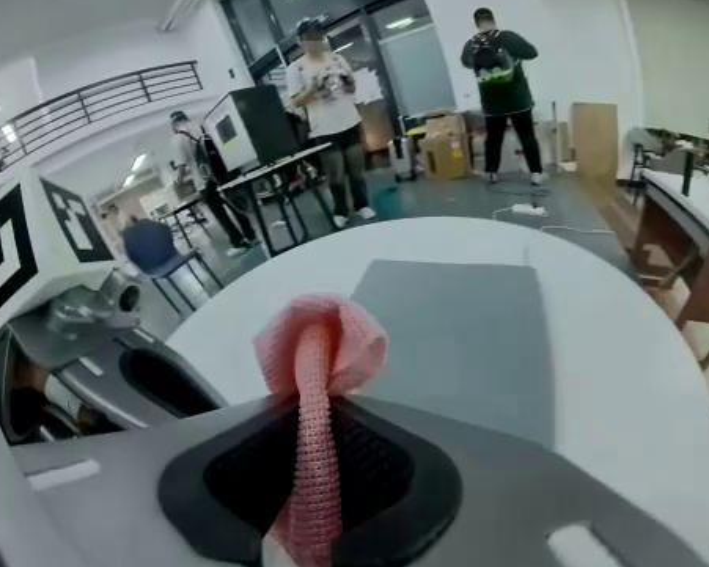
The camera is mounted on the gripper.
* **cloth pixel:** [316, 346]
